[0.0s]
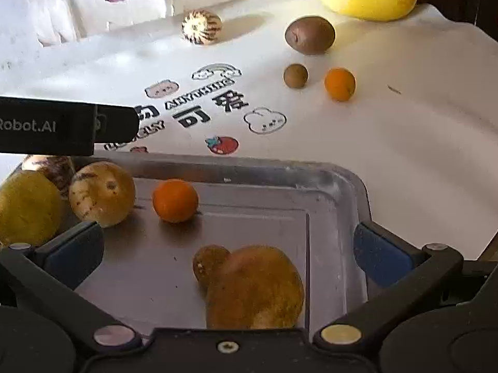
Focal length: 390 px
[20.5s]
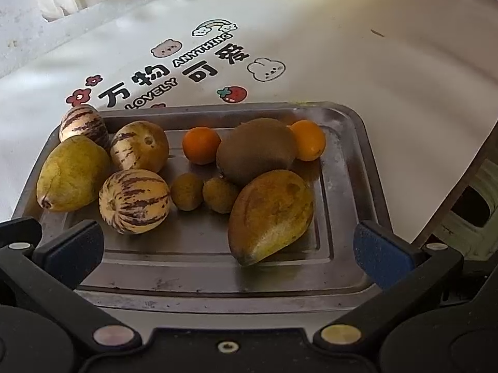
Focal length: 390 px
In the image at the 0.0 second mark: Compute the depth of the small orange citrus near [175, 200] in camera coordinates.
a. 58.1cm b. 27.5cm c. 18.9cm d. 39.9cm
b
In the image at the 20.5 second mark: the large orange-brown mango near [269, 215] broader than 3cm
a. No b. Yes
b
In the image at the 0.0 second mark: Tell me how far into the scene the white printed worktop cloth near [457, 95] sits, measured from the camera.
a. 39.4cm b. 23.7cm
a
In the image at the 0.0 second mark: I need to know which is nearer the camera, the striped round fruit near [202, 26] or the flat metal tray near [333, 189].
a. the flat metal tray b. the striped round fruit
a
